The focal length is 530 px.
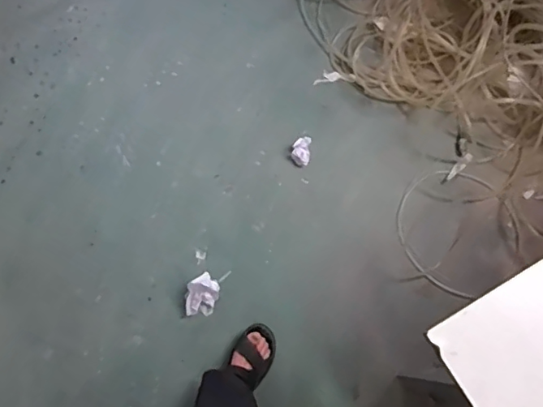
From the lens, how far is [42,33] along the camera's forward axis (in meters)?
1.679

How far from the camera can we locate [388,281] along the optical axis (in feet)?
4.833

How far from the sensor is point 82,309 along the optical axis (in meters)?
1.449

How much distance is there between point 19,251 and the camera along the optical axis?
1.499 meters

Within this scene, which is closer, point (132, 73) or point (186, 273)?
point (186, 273)

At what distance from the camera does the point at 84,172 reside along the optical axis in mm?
1559

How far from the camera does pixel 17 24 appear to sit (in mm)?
1696

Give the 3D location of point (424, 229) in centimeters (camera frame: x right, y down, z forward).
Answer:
(42.8, 7.4, 150.2)

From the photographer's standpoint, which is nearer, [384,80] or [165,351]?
[165,351]

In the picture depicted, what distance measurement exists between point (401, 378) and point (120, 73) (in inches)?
48.10

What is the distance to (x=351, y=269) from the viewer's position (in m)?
1.478

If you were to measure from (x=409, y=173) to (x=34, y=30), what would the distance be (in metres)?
1.258

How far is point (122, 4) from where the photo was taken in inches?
67.67

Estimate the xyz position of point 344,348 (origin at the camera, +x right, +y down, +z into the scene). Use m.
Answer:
(0.198, 0.393, 1.448)

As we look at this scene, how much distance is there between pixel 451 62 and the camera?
164.7cm

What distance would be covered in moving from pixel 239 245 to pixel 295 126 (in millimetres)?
394

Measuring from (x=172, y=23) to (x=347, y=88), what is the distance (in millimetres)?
599

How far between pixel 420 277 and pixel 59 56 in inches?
50.76

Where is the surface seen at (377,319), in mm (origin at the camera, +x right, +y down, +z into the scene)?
(290, 316, 1462)

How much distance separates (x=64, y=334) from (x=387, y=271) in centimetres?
90.4
